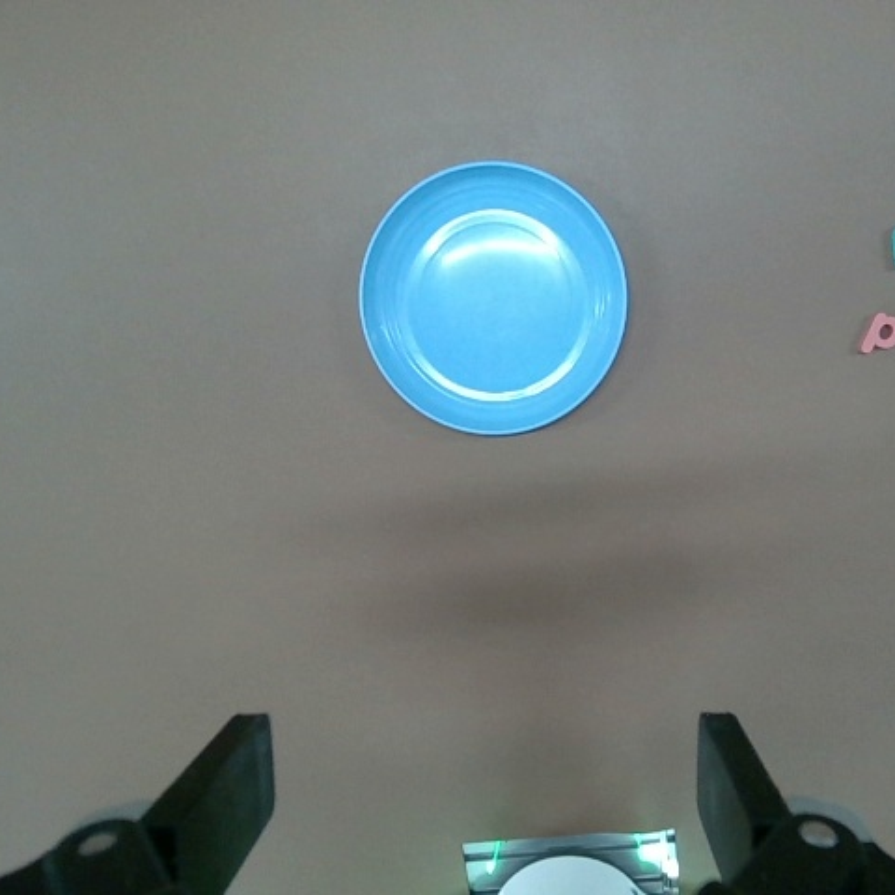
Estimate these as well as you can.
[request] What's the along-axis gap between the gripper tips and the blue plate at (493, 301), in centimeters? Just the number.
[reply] 40.1
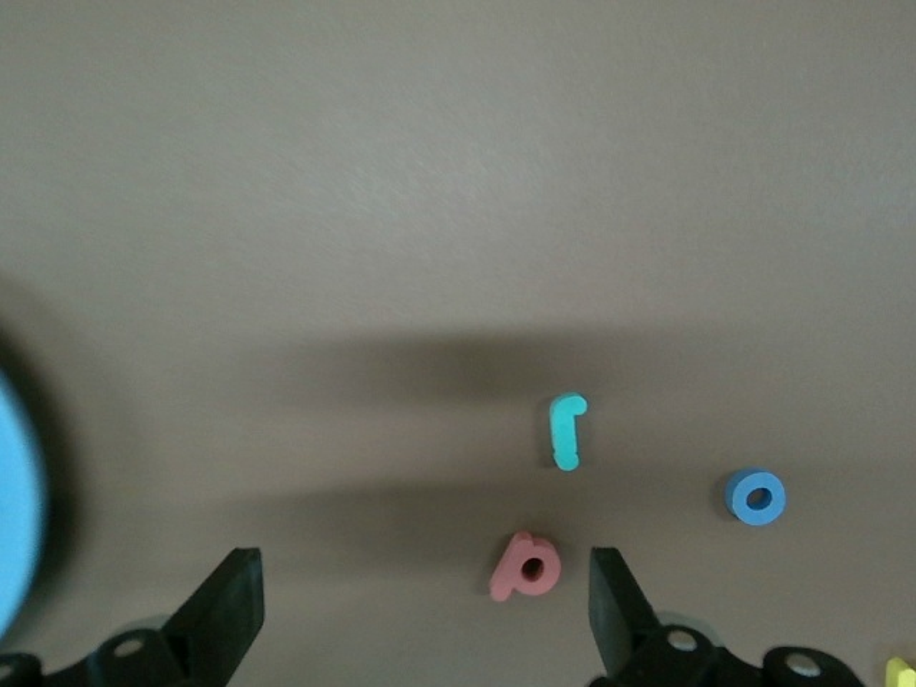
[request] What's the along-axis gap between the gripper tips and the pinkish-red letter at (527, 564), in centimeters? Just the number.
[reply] 8.8
